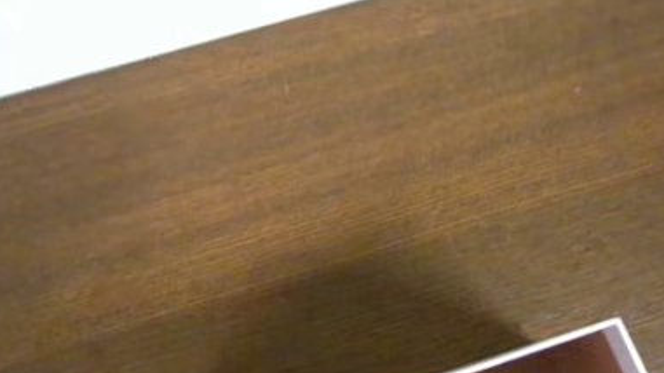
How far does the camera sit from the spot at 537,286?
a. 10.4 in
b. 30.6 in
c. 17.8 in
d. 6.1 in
a
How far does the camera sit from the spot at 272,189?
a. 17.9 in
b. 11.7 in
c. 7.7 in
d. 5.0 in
b
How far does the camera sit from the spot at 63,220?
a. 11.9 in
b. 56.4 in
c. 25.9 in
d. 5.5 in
a
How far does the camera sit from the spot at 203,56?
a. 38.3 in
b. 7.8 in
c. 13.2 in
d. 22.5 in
c
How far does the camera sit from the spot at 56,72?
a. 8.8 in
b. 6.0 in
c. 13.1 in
c
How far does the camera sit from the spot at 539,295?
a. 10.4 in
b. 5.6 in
a
